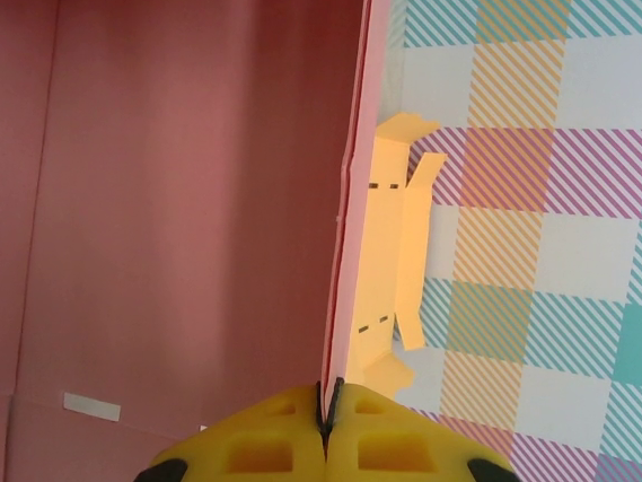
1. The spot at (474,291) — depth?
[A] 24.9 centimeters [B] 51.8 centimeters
B
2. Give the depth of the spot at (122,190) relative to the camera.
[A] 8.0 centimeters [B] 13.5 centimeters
B
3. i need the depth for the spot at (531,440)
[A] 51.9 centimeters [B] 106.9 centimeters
A
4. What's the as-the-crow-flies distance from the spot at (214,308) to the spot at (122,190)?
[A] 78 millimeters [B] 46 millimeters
B
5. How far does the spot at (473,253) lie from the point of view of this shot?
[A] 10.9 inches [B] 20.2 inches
B
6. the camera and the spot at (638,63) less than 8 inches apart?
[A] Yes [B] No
B
